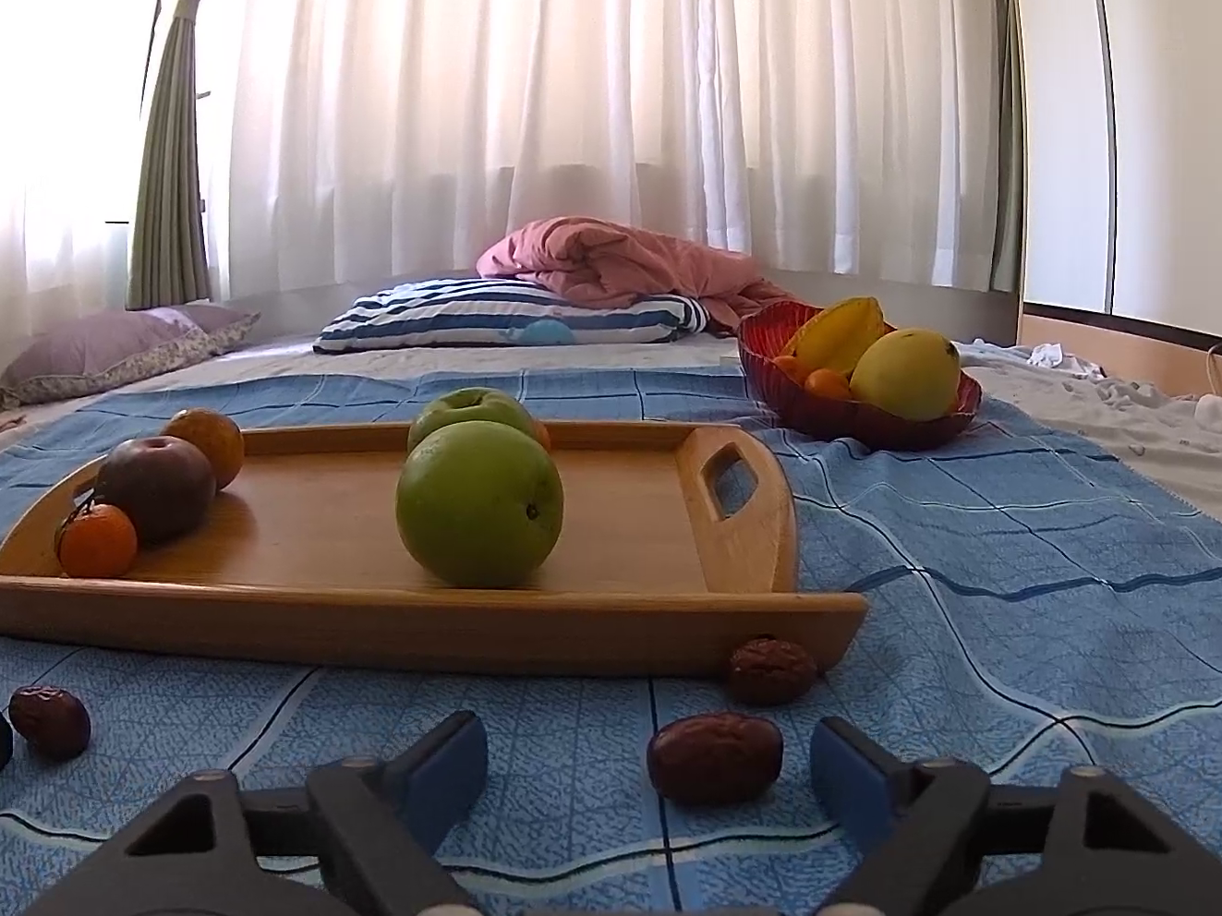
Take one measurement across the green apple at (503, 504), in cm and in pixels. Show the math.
True span ~ 5.7 cm
Edge pixels: (395, 504), (562, 504)
Span in pixels = 562 - 395 = 167 px
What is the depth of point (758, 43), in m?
1.396
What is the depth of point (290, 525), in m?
0.294
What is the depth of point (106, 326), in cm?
106.6
